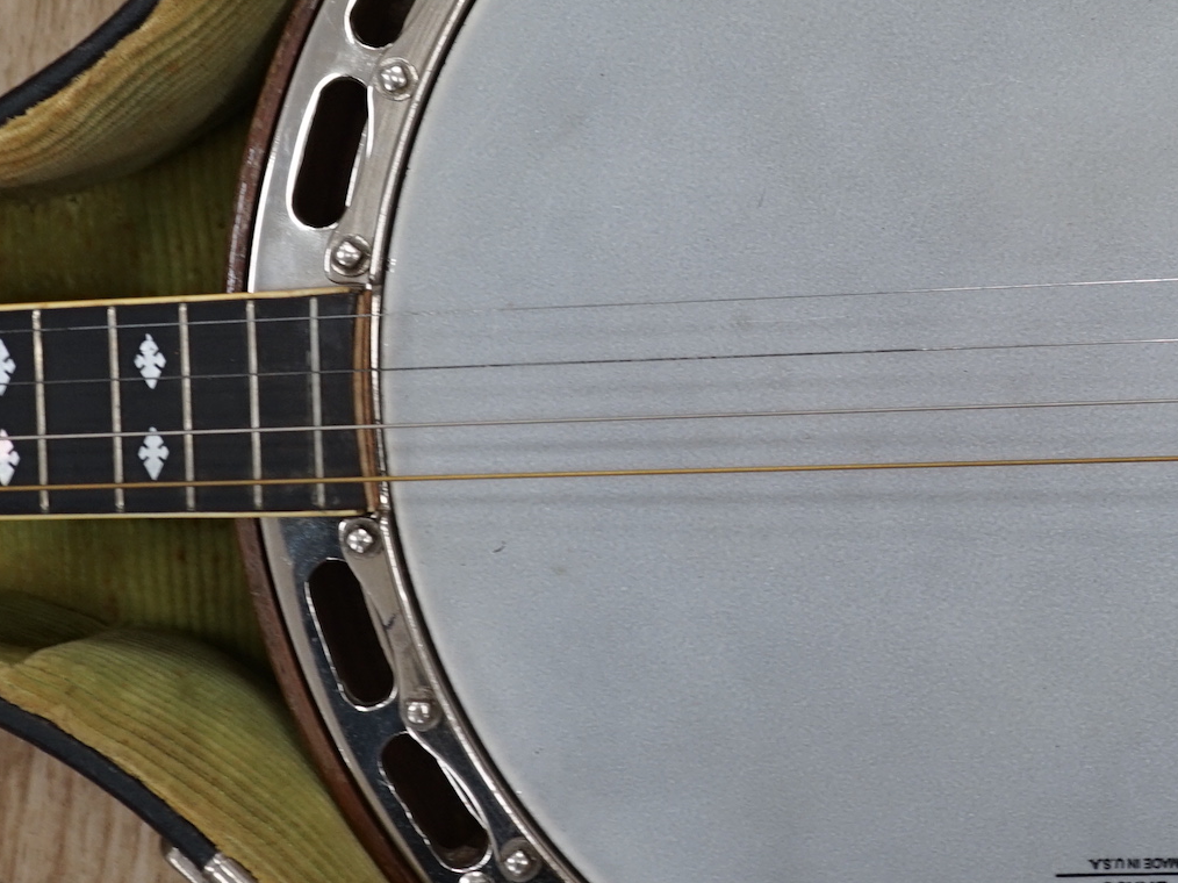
camera depth of the fret wire located at 316,422: 42 centimeters
the fret wire located at 316,422 longest dimension: 4 centimeters
distance the banjo drumhead located at 1042,137 to the fret wire located at 316,422: 14 centimeters
